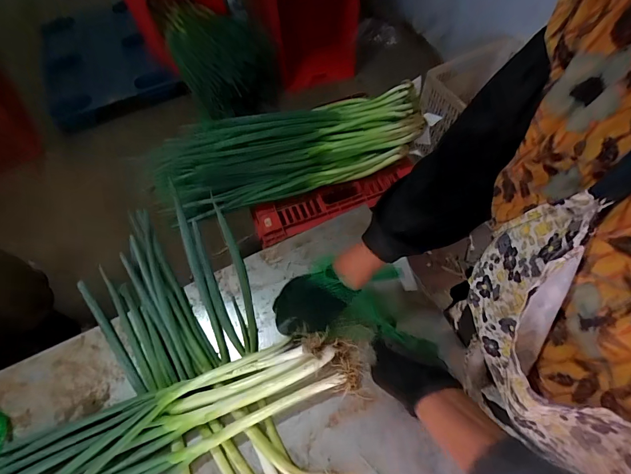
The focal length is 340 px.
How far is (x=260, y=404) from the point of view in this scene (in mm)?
502

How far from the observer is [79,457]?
0.479 meters

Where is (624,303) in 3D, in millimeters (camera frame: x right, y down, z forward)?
(187, 40, 207)

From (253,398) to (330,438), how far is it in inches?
5.01

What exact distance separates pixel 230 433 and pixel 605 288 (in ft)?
1.545

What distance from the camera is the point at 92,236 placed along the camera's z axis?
6.659ft

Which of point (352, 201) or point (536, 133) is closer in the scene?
point (536, 133)

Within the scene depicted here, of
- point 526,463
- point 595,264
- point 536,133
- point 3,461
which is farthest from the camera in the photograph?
point 3,461

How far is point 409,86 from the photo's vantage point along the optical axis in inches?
36.38

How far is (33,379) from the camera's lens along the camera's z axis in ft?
1.826

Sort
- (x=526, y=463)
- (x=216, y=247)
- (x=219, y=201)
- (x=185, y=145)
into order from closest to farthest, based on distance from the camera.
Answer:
(x=526, y=463), (x=185, y=145), (x=219, y=201), (x=216, y=247)

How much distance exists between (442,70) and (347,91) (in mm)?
752

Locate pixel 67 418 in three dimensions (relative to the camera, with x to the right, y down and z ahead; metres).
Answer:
(-0.384, 0.281, 0.530)

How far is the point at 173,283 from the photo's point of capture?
620mm

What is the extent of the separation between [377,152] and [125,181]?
1.665 meters

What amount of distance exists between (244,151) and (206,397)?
1.696 ft

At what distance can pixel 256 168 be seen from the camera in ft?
2.704

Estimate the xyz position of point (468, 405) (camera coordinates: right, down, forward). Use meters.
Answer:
(0.157, 0.173, 0.351)

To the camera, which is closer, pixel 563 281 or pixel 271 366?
pixel 563 281

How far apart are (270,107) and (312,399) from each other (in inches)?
67.62

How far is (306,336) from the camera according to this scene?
511 mm

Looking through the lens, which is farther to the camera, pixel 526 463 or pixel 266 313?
pixel 266 313

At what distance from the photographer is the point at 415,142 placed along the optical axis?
88.5cm
